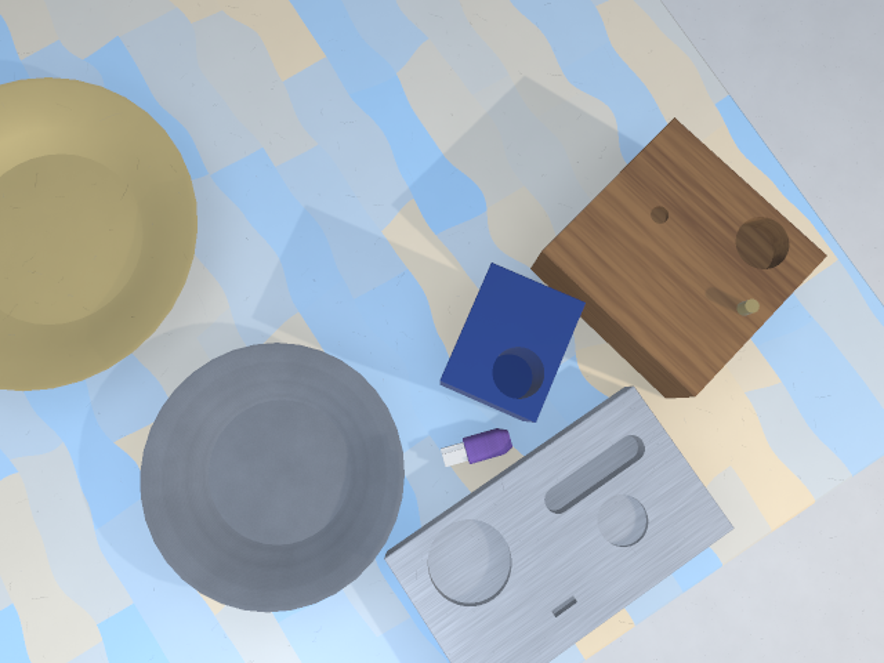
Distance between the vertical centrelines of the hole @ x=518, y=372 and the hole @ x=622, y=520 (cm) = 11
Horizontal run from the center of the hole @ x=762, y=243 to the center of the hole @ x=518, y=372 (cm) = 17
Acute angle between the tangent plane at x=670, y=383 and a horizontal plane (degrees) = 89
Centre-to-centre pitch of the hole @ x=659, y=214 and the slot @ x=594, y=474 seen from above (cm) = 16
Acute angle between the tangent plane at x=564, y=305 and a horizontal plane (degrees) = 0
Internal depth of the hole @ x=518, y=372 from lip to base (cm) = 5
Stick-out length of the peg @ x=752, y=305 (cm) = 1
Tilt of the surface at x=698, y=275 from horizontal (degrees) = 0
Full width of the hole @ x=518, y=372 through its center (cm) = 3
